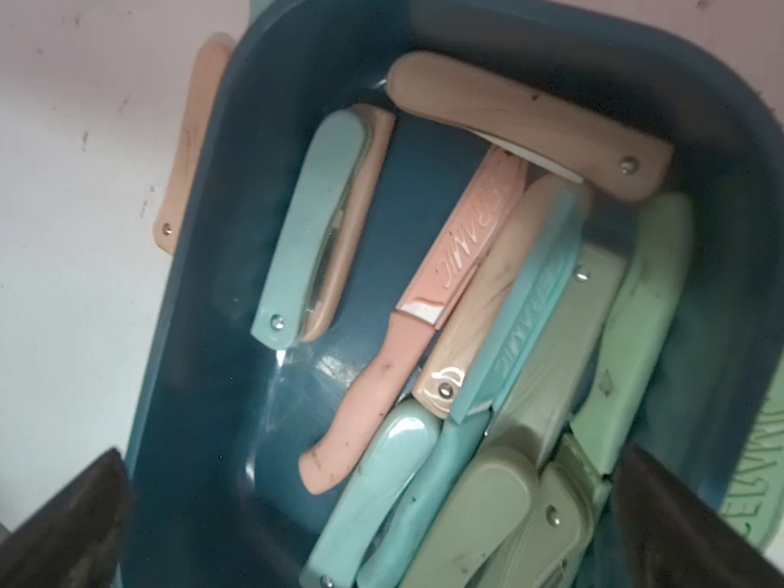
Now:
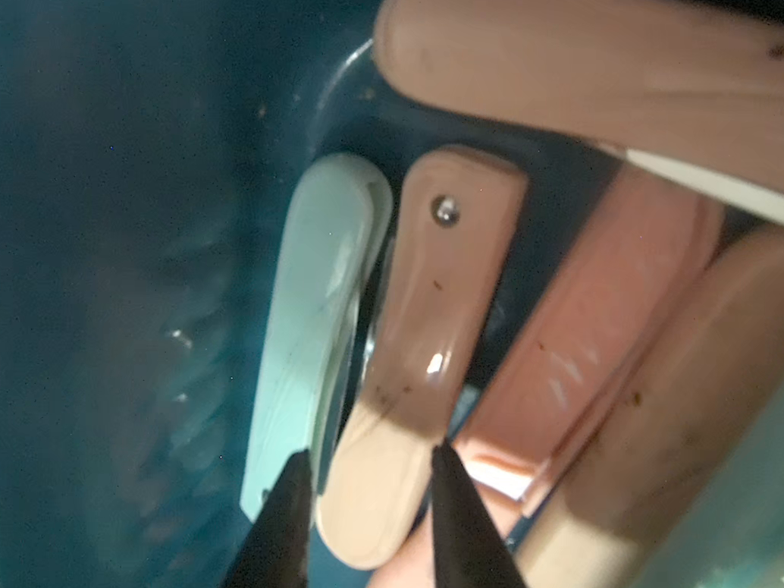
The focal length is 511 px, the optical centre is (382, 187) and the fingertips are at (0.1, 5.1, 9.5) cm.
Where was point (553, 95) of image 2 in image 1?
[457, 107]
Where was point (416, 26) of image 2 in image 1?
[405, 76]
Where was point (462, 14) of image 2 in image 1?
[425, 73]
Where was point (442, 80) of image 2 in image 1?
[413, 99]
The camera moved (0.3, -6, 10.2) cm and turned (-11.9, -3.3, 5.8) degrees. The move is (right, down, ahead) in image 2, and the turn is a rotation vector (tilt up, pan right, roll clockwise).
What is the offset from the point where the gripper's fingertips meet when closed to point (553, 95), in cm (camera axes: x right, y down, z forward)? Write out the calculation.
Match in image 1: (457, 107)
Lens distortion: small, but non-square pixels can throw off triangulation
Depth by eye: about 7.7 cm
Right of the camera = (x - centre x) * depth / focal length = (553 - 382) * 7.7 / 511 = 2.6 cm
Down from the camera = (y - centre y) * depth / focal length = (95 - 187) * 7.7 / 511 = -1.4 cm
Offset = (right, down, depth) - fingertips = (2.6, -1.4, 7.7) - (0.1, 5.1, 9.5) = (2.5, -6.5, -1.8) cm
If I closed now, would that point be between the fingertips? no
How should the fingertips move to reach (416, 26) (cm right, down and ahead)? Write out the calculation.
Match in image 1: (405, 76)
Lens distortion: small, but non-square pixels can throw off triangulation
Depth by eye: about 8.0 cm
Right of the camera: about 0.5 cm
Down from the camera: about -2.3 cm
Offset = (right, down, depth) - fingertips = (0.5, -2.3, 8.0) - (0.1, 5.1, 9.5) = (0.4, -7.4, -1.5) cm
If I closed now, would that point be between the fingertips? no
